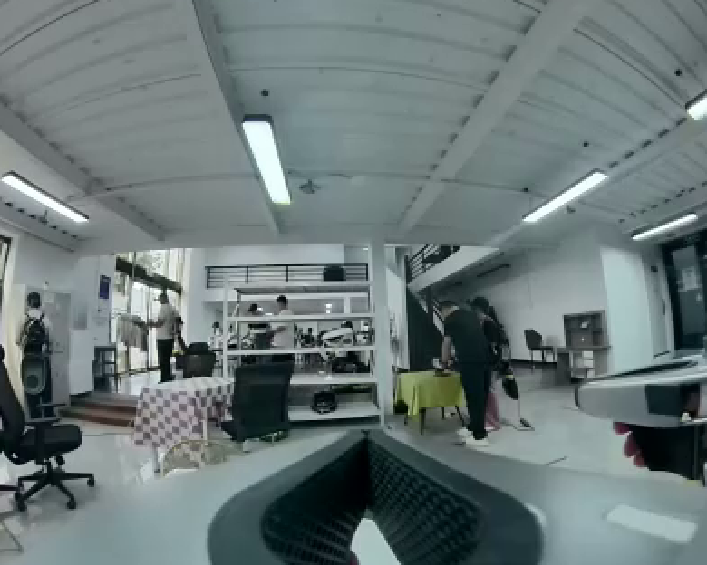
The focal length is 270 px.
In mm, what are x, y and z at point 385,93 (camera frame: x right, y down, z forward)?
(231, -1462, 1874)

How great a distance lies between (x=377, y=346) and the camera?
3779 mm

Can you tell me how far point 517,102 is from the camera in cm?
182.4

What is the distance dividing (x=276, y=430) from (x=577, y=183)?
3640 mm

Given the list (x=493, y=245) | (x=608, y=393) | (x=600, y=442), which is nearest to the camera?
(x=608, y=393)

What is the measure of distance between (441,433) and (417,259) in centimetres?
462.2

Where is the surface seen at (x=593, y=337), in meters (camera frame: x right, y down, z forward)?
(4.218, 0.928, 3.772)

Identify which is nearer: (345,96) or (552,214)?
(345,96)

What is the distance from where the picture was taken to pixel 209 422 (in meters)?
2.695

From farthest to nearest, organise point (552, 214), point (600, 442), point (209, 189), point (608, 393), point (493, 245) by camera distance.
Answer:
1. point (493, 245)
2. point (552, 214)
3. point (209, 189)
4. point (600, 442)
5. point (608, 393)

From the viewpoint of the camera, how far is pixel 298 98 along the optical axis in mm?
1896

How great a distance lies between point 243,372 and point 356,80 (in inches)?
90.76

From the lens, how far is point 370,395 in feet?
12.641

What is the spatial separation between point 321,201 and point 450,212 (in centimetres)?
190.0

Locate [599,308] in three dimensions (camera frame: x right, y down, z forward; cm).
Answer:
(425.5, 40.6, 372.9)

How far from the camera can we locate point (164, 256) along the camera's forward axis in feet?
16.931

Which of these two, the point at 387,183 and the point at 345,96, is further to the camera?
the point at 387,183

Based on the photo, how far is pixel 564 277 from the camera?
445.1 cm

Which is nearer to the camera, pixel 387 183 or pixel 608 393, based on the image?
pixel 608 393

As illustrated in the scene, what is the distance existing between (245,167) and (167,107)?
89.1 centimetres

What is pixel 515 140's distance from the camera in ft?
7.489

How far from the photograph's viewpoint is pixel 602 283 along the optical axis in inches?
144.67

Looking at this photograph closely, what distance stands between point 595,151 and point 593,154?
0.063 meters
